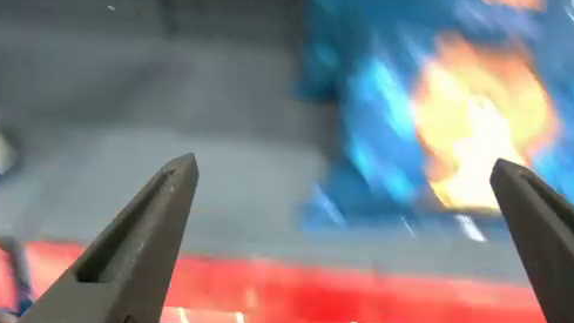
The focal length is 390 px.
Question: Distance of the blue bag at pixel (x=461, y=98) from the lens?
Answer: 8.9 inches

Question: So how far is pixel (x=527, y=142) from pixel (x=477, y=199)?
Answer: 1.9 inches

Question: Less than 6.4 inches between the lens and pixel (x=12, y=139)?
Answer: no

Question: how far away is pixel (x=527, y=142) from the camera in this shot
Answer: 9.1 inches

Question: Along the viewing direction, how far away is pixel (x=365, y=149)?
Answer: 9.3 inches

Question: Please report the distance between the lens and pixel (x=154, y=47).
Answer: 18.1 inches

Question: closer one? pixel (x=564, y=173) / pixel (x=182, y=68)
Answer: pixel (x=564, y=173)

